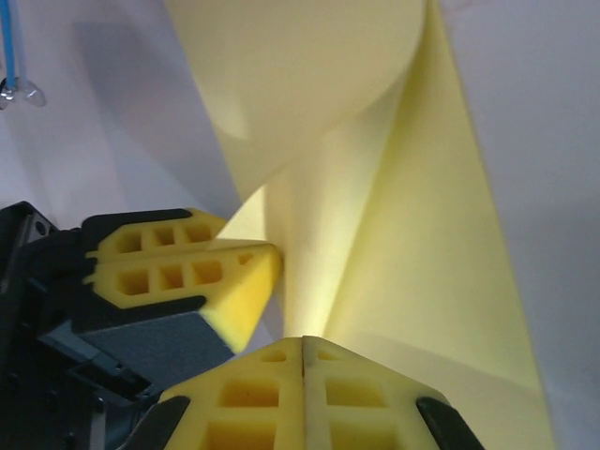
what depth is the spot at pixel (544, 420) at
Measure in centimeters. About 8.8 centimeters
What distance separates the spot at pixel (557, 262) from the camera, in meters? About 0.076 meters
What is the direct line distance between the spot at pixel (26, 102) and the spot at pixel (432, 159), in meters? About 0.568 meters
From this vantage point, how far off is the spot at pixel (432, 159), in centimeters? About 8.9 centimeters
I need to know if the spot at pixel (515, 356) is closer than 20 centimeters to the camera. Yes
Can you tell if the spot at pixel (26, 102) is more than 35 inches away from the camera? No
